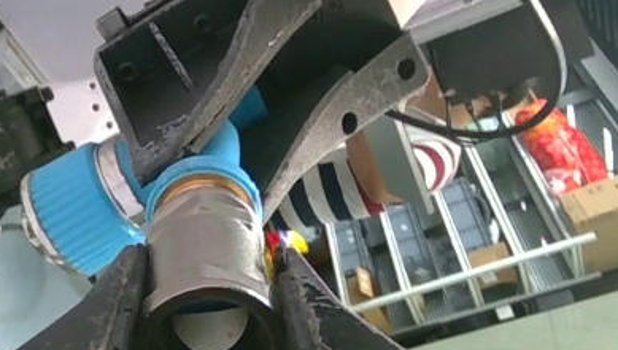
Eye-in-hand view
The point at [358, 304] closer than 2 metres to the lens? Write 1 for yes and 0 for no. 0
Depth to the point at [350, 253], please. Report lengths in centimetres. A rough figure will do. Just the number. 488
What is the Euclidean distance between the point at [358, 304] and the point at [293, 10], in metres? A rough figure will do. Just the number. 4.43
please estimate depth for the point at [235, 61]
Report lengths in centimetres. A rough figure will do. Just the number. 19
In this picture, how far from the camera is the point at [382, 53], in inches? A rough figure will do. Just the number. 9
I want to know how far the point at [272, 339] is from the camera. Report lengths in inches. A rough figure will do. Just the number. 4
